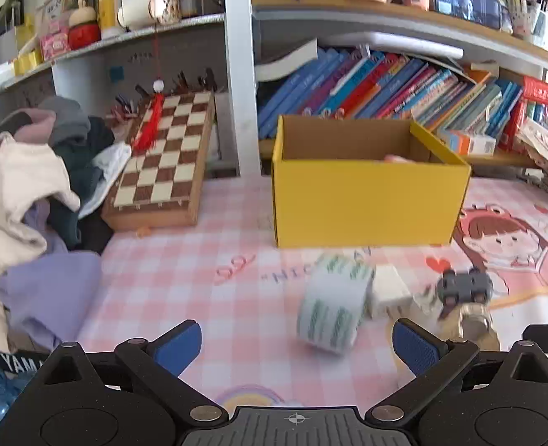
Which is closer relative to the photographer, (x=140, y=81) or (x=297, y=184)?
(x=297, y=184)

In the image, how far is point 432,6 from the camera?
0.42 meters

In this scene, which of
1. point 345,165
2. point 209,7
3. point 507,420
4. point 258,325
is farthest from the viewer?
point 209,7

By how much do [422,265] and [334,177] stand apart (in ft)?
0.51

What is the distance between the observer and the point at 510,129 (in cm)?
58.6

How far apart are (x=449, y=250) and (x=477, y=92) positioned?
0.44 m

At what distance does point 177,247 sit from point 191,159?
5.51 inches

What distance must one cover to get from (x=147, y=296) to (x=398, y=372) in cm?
27.9

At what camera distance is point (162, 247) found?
16.13 inches

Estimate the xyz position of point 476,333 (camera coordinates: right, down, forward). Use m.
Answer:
(0.190, 0.102, 0.233)

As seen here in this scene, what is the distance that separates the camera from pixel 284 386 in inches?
9.32

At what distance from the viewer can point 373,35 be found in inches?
15.68

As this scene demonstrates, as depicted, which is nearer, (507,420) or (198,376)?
(507,420)

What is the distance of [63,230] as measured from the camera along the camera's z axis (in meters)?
0.36

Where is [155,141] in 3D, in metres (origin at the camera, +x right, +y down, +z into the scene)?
(-0.201, -0.139, 0.487)

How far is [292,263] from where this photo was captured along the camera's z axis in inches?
14.55

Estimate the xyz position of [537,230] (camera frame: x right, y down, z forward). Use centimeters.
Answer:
(46.1, 0.2, 39.9)

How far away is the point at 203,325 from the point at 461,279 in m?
0.27

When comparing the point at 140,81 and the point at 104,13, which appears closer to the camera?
the point at 104,13

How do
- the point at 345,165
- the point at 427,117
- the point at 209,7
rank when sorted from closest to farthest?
the point at 345,165 → the point at 209,7 → the point at 427,117

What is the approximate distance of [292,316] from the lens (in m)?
0.30

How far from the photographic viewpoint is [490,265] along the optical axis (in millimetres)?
340

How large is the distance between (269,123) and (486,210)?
1.481 feet
